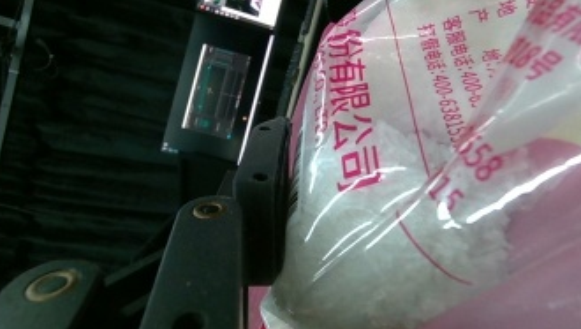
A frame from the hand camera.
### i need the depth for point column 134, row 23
About 205.0 cm.

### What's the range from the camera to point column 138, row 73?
About 209.6 cm.

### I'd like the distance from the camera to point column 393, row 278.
About 7.4 cm.

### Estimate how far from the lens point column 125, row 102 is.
About 213.2 cm.

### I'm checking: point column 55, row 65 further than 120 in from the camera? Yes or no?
No.

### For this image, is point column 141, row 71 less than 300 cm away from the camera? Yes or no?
Yes.

